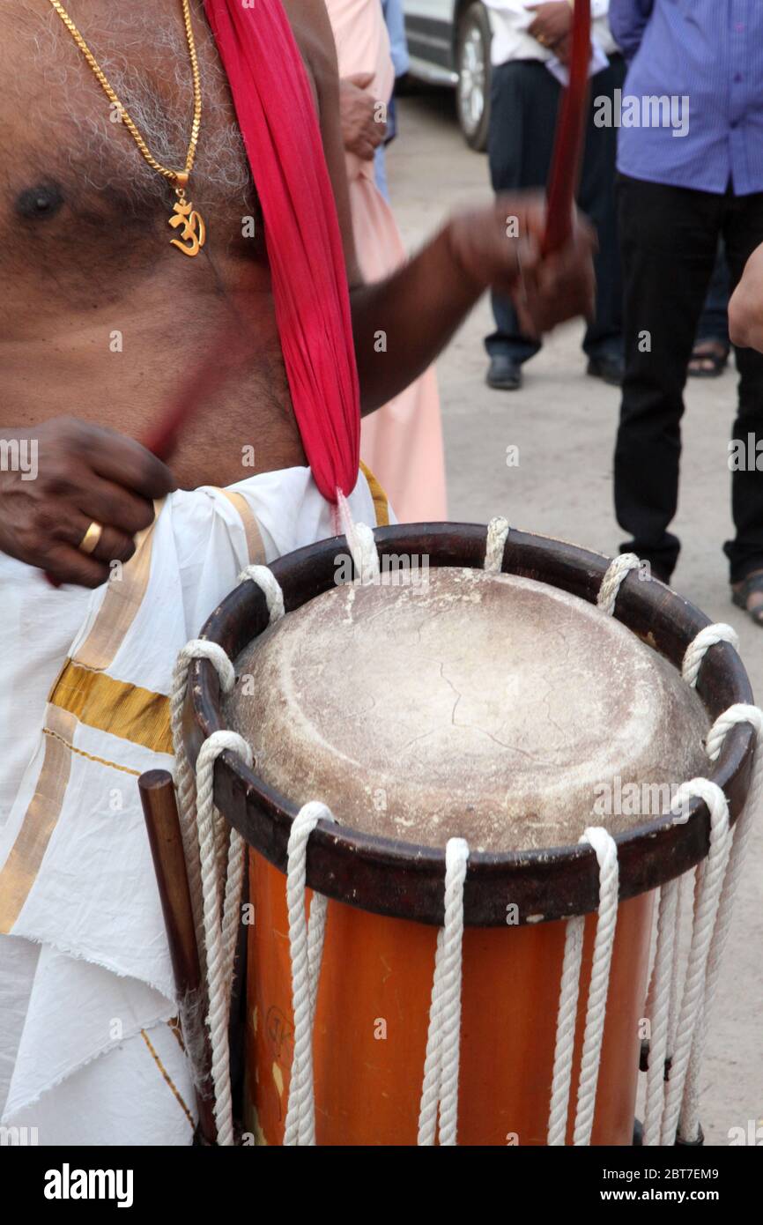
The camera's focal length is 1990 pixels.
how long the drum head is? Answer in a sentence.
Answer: The object referred to as the drum head is roughly 251 mm long.
